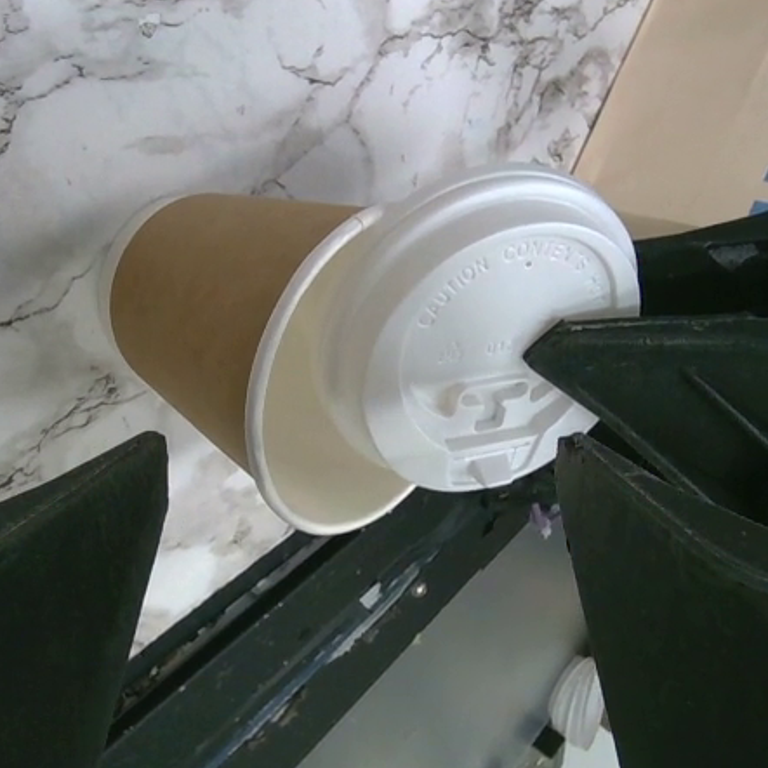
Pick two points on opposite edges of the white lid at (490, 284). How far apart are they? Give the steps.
Physical size ≈ 8.1 cm
Edges: (414, 481), (537, 167)
Apparent size = √((537 - 414)² + (481 - 167)²) = 337 px
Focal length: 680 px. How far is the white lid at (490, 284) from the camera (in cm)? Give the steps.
Distance from the camera = focal length · physical size / apparent size = 680 · 8.1 / 337 = 16.3 cm
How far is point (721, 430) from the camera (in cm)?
17.5
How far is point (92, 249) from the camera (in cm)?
20.0
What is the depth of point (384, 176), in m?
0.288
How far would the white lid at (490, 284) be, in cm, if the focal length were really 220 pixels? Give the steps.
Distance from the camera = focal length · physical size / apparent size = 220 · 8.1 / 337 = 5.3 cm
